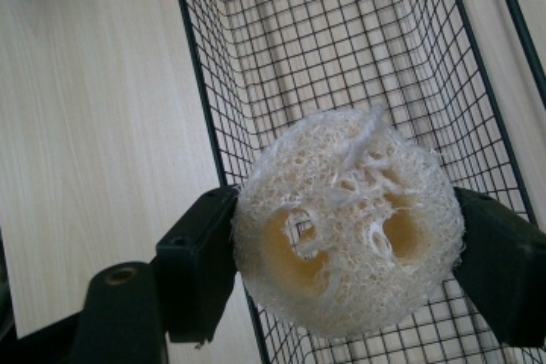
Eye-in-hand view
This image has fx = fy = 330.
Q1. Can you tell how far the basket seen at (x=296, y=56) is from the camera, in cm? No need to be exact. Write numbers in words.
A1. twenty-six centimetres

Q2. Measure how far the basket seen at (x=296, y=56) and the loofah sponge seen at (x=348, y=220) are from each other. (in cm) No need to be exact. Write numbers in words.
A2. twenty-two centimetres

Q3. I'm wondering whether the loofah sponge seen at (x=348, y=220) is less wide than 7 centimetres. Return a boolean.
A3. true

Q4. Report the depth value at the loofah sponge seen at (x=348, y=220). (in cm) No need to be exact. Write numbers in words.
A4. seven centimetres

